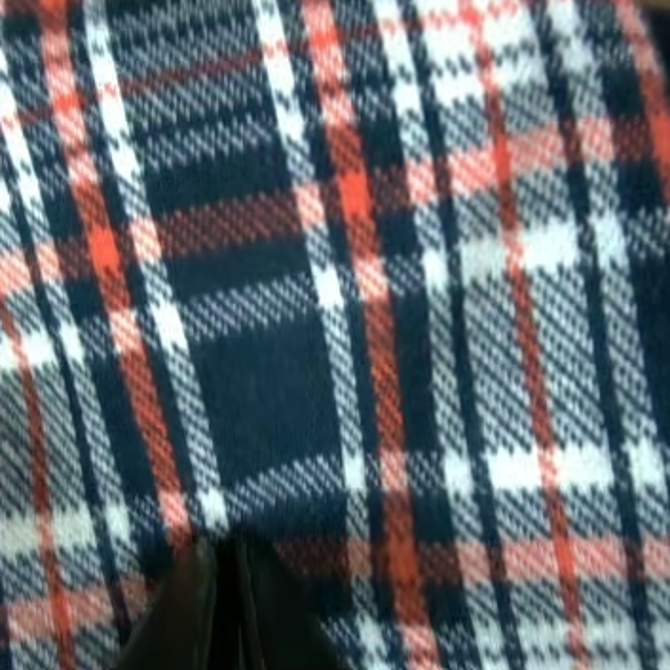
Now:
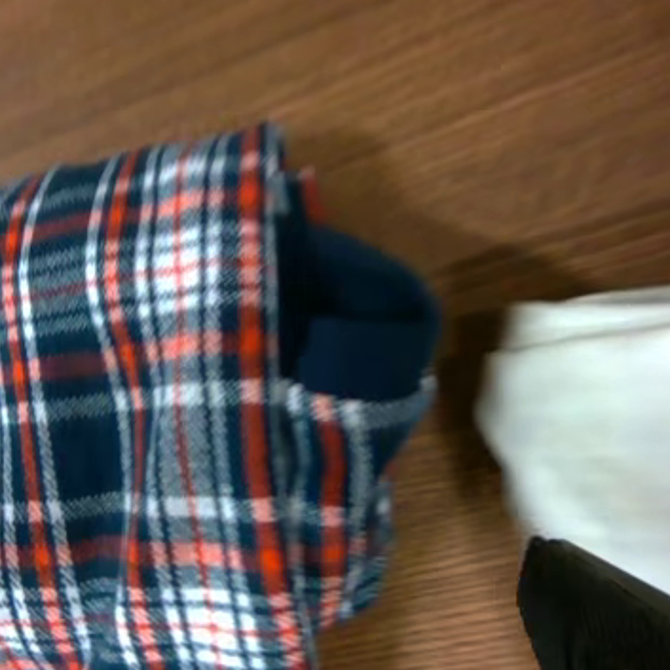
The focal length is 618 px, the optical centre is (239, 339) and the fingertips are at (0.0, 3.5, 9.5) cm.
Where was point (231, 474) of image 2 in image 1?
[654, 395]
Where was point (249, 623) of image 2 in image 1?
out of view
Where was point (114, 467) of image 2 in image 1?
[322, 412]
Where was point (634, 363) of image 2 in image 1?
out of view
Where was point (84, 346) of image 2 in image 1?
[257, 183]
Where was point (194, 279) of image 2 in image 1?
[521, 29]
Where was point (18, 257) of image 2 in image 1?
[78, 14]
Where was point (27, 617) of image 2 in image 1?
out of view
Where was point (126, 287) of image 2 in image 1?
[358, 53]
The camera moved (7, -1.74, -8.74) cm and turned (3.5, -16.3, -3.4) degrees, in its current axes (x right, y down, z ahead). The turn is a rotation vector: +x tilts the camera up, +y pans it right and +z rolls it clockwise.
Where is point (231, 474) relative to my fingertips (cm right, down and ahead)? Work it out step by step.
In image 1: (654, 395)
Lens distortion: small
With the camera's turn undone = (654, 395) rotated by (-3.5, 16.3, 3.4) degrees = (980, 495)
Parallax in x = 980 - 231 = 749 px
Pixels from centre = 980 - 239 = 741 px
Depth = (focal length * move right - pixels from centre * move ahead) / parallax = (618 * 7 - 741 * (-8.74)) / 749 = (4326 - (-6476.34)) / 749 = 10802.34 / 749 = 14.4 cm
Right of the camera = (x - centre x) * depth / focal length = (231 - 239) * 14.4 / 618 = -0.2 cm
Down from the camera = (y - centre y) * depth / focal length = (474 - 339) * 14.4 / 618 = 3.1 cm
Offset = (right, down, depth) - fingertips = (-0.2, 3.1, 14.4) - (0.0, 3.5, 9.5) = (-0.2, -0.4, 4.9) cm
Between the fingers? no
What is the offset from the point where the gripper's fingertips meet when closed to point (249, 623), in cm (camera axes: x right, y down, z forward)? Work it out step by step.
In image 1: out of view, so can't triangulate
Depth ~ 14.6 cm
Right of the camera = (x - centre x) * depth / focal length = (249 - 239) * 14.6 / 618 = 0.2 cm
Down from the camera = (y - centre y) * depth / focal length = (623 - 339) * 14.6 / 618 = 6.7 cm
Offset = (right, down, depth) - fingertips = (0.2, 6.7, 14.6) - (0.0, 3.5, 9.5) = (0.2, 3.2, 5.1) cm
Between the fingers? no
